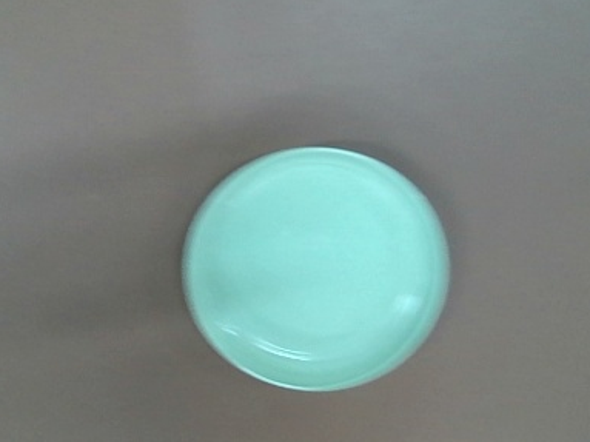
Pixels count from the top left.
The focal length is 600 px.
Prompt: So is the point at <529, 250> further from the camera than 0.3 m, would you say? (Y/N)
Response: Y

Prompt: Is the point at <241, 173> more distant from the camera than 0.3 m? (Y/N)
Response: Y

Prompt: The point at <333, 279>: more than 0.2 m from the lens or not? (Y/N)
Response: Y

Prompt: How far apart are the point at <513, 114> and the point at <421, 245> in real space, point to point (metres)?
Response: ~0.118 m

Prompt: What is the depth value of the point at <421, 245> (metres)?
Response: ~0.469 m

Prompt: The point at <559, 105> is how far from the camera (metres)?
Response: ~0.454 m

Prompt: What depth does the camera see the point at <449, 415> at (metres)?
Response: ~0.518 m

